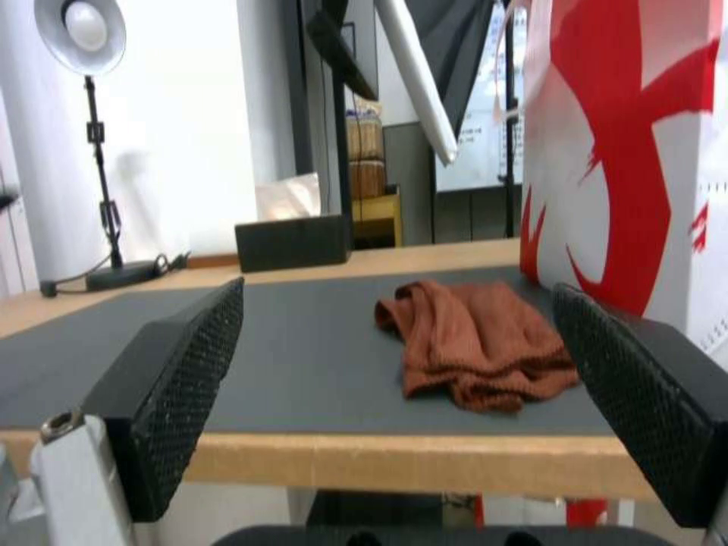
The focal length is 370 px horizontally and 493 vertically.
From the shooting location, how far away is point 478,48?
994 mm

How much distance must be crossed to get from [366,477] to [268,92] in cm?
95.3

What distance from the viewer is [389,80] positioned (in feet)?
9.178

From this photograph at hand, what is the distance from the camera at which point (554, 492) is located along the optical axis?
0.645ft

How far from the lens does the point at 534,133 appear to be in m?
0.412

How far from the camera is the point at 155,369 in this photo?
0.076 m

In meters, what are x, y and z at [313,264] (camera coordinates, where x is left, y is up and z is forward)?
(0.110, 0.015, 0.778)

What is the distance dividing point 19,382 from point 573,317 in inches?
19.03

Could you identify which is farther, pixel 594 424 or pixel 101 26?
pixel 101 26

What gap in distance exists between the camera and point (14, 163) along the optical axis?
91.0cm

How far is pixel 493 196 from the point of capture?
2503 millimetres

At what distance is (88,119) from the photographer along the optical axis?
38.16 inches

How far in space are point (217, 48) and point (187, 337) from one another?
3.158 feet

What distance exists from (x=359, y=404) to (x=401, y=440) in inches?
1.91

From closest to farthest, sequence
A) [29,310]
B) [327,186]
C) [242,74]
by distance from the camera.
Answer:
[29,310], [242,74], [327,186]

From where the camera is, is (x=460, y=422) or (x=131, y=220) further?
(x=131, y=220)

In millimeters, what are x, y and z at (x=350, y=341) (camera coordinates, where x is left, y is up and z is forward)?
(15, -51, 368)

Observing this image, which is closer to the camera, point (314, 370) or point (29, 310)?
point (314, 370)

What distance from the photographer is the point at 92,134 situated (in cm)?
84.4

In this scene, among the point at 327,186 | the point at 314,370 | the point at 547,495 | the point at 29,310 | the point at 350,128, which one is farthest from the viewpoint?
the point at 350,128

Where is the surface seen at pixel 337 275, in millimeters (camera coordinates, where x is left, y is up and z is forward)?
(52, -3, 670)

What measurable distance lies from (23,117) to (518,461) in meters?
1.339

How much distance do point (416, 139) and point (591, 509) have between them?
267.8cm
